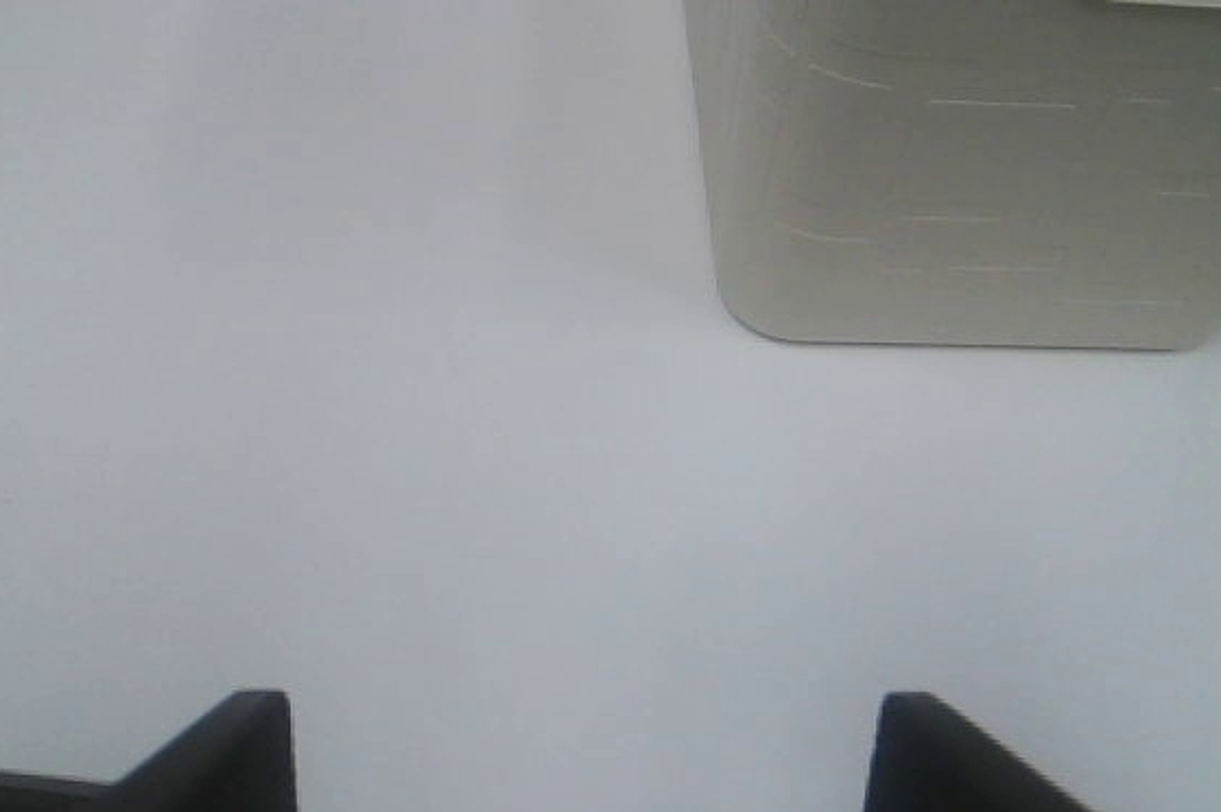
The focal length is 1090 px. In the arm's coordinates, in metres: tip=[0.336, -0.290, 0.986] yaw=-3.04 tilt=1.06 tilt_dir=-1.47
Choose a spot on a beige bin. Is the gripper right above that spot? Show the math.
Beige bin: at (975, 197)
Going straight down, the gripper lands: below the picture
Offset right in the picture ≈ 0.142 m
Offset up in the picture ≈ 0.264 m
Picture right, in the arm's axes = (cos(yaw), sin(yaw)) = (cos(-3.04), sin(-3.04)) = (-0.995, -0.101)
Picture up, in the arm's axes = (-sin(yaw), cos(yaw)) = (0.101, -0.995)
Move = offset right × picture right + offset up × picture up = 0.142 × (-0.995, -0.101) + 0.264 × (0.101, -0.995) = (-0.115, -0.277) m
New position = tip + move = (0.336, -0.290) + (-0.115, -0.277) = (0.221, -0.567) m
Distance to move = √((-0.115)² + (-0.277)²) = 0.300 m
Lined up (within 0.02 m)? 0.300 ≥ 0.02, so no
